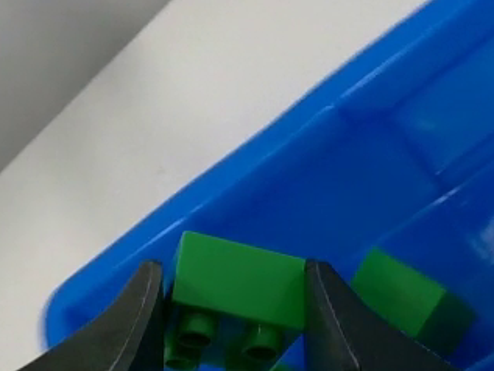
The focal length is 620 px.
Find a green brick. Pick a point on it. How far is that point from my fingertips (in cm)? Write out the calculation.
Where the fingertips would meet: at (238, 277), depth ≈ 14.9 cm
Green brick: at (413, 301), depth ≈ 19.8 cm
Ahead = object depth − fingertip depth = 19.8 − 14.9 = 4.9 cm
Right of the fingertips ≈ 5.6 cm
Down from the fingertips ≈ 1.5 cm
Straight-line distance = √(ahead² + right² + down²) = √(4.9² + 5.6² + 1.5²) = 7.6 cm
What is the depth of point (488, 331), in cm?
21.3
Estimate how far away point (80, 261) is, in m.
0.356
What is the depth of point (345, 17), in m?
0.323
